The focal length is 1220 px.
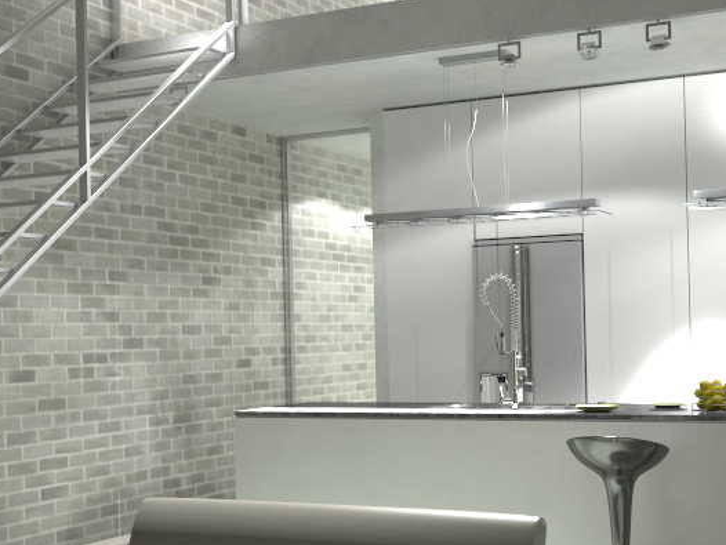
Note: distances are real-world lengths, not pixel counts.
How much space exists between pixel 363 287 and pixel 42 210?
13.0 feet

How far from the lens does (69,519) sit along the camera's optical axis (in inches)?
287

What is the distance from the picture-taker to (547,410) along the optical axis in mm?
6418

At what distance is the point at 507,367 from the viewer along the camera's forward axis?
822 cm

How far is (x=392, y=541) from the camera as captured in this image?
15.3ft

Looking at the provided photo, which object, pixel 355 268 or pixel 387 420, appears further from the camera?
pixel 355 268

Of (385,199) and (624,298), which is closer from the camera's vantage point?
(624,298)

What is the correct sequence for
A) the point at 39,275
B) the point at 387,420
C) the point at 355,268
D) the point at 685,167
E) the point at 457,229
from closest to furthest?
the point at 387,420
the point at 39,275
the point at 685,167
the point at 457,229
the point at 355,268

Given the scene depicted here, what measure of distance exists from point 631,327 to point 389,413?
2.12 meters

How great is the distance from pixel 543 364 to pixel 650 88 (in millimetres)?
1906

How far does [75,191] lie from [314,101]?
1.82m

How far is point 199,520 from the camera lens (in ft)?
16.6

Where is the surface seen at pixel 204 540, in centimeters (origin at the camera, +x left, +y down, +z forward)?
(65, 111, 501)

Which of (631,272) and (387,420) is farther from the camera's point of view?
(631,272)

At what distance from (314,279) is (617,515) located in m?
4.55

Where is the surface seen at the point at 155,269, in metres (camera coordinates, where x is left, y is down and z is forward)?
(1.40, -0.02, 8.22)

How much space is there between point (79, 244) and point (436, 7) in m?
2.59

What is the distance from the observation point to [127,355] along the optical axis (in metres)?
7.89

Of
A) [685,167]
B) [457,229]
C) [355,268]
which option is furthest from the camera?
[355,268]

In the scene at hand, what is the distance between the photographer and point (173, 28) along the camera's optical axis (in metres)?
8.55

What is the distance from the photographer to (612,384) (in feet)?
26.0

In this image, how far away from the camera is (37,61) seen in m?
7.26

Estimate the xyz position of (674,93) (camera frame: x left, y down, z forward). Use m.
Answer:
(-1.97, -1.13, 7.84)
